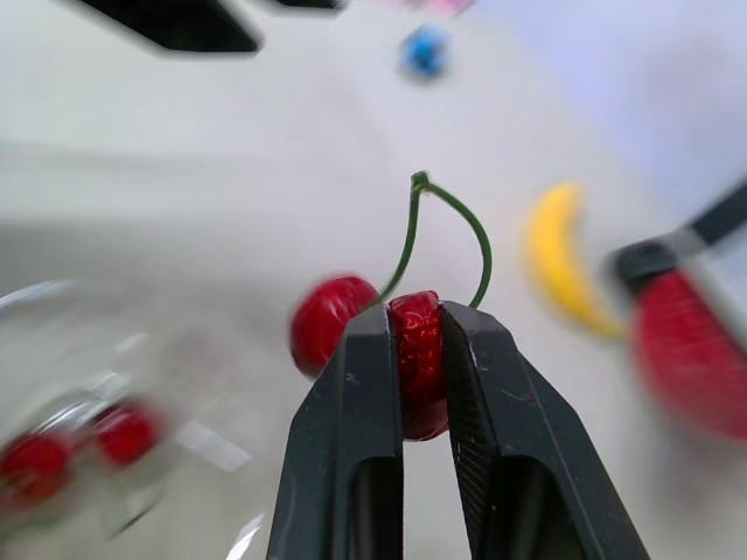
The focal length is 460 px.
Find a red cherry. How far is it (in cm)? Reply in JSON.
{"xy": [322, 314], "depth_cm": 10.7}
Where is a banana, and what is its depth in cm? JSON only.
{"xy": [553, 261], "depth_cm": 40.5}
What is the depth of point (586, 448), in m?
0.06
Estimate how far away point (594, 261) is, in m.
0.46
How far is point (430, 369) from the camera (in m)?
0.09
